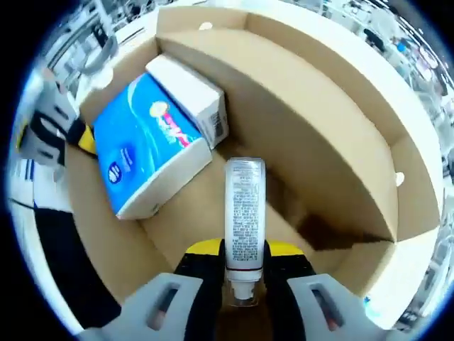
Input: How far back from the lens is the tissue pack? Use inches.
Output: 3.7 inches
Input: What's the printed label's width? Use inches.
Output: 0.6 inches
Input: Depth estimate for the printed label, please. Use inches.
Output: 3.9 inches
